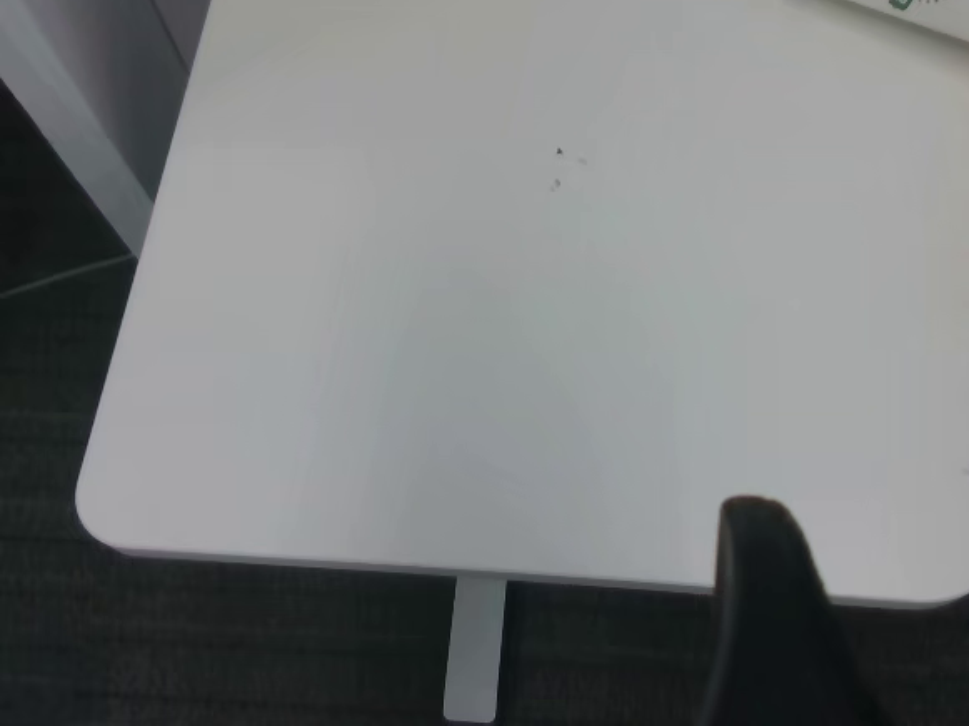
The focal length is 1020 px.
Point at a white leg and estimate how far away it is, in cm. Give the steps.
Position in the image: (472, 675)
Edges: (450, 648), (500, 652)
Size in the image = √((500 − 450)² + (652 − 648)²) = 50 px
Real size ≈ 5.7 cm
Depth = focal length × real size / size in the image = 1020 × 5.7 / 50 = 116.3 cm
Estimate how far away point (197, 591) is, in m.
1.220
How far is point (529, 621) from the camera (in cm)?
119.2
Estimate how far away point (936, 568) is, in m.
0.454
